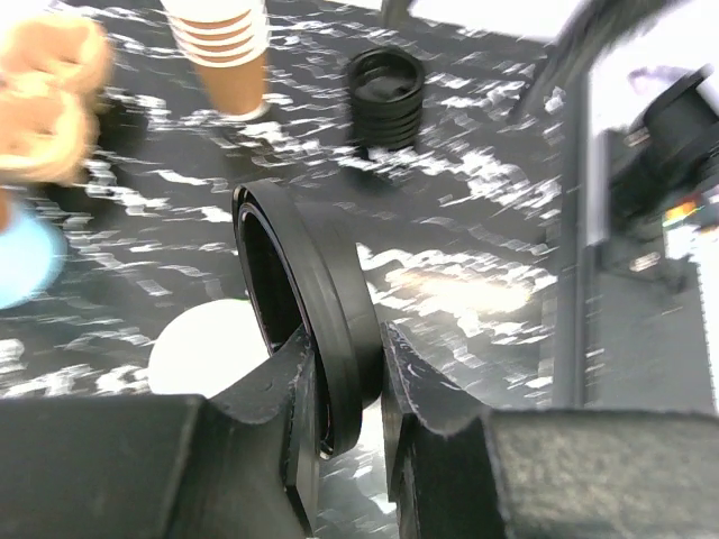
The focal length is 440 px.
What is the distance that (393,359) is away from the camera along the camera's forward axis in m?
0.104

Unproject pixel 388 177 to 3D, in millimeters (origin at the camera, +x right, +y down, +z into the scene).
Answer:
(31, -109, 498)

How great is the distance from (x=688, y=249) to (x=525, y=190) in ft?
0.597

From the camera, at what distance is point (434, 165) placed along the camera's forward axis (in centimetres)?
50.8

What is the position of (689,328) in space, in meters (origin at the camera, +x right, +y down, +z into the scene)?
(0.326, 0.055, 0.431)

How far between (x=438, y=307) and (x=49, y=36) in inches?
21.00

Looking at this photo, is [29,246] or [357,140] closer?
[29,246]

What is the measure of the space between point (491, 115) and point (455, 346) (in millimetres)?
306

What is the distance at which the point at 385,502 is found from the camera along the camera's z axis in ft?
1.180

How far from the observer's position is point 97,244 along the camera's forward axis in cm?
44.8

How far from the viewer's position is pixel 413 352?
110 mm

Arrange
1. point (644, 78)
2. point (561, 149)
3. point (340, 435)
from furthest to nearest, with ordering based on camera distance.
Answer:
1. point (644, 78)
2. point (561, 149)
3. point (340, 435)

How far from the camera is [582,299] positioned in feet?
1.460

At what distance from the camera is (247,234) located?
0.159m

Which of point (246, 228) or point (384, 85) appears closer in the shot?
point (246, 228)

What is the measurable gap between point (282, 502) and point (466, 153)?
1.656ft

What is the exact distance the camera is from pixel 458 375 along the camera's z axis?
40.7 centimetres

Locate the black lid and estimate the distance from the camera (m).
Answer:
[303, 281], 0.108 m
